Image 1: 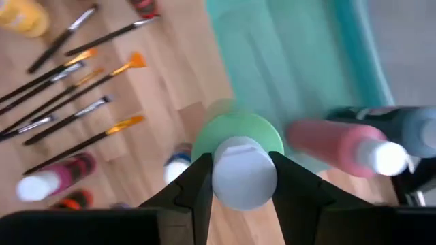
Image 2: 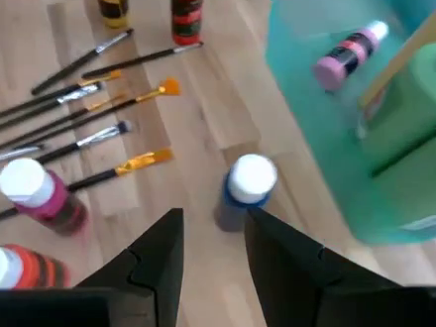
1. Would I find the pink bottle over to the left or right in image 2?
left
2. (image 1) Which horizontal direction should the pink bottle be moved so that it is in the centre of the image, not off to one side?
left
